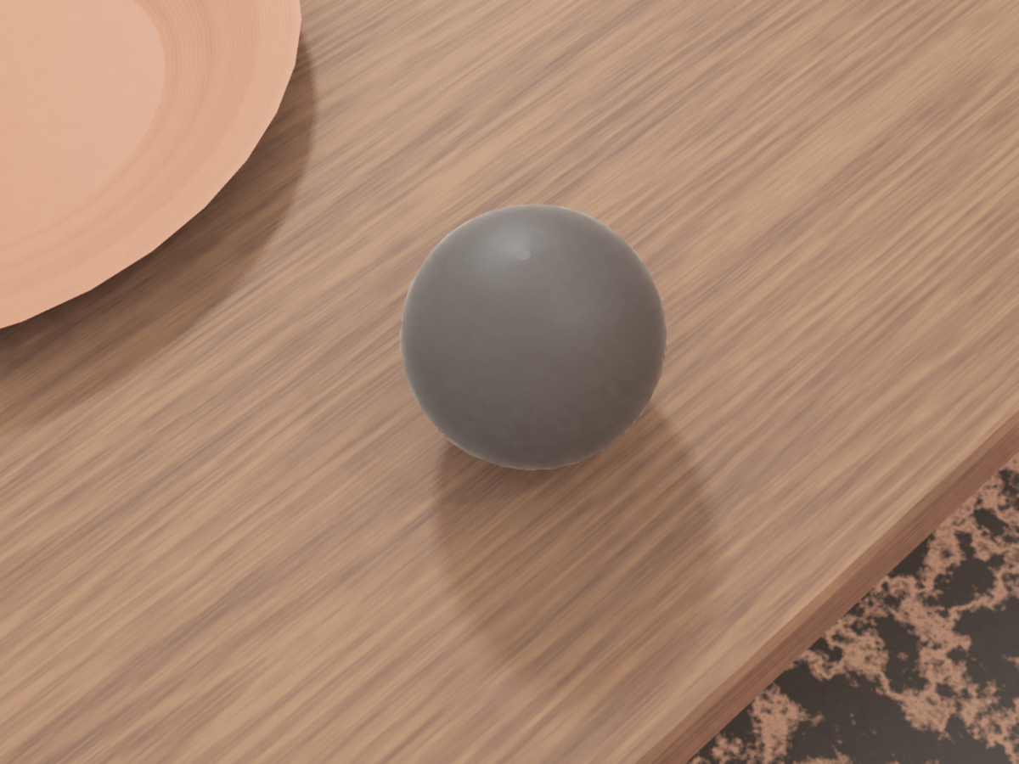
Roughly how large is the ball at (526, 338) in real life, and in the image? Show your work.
Actual size ~ 6.4 cm
Edges: (405, 369), (662, 304)
Size in the image = sqrt((662 - 405)**2 + (369 - 304)**2) = 265 px
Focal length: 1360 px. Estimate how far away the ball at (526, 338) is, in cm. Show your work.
Depth = focal length * actual size / size in the image = 1360 * 6.4 / 265 = 32.8 cm
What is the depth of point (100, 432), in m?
0.38
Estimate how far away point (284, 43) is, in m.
0.43
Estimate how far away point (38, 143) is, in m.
0.43
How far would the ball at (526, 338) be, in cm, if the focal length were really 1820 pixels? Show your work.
Depth = focal length * actual size / size in the image = 1820 * 6.4 / 265 = 44.0 cm
